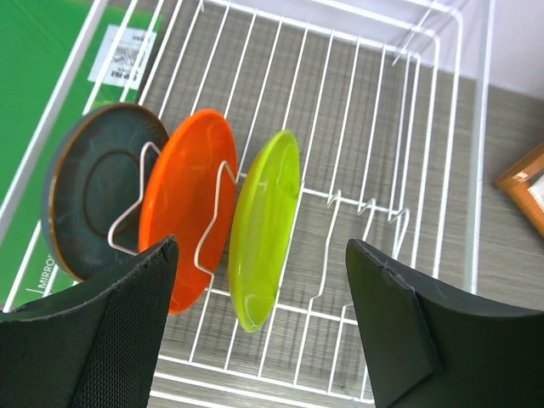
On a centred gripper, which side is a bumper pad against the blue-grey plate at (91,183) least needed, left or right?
right

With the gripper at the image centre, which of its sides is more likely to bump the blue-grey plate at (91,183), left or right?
left

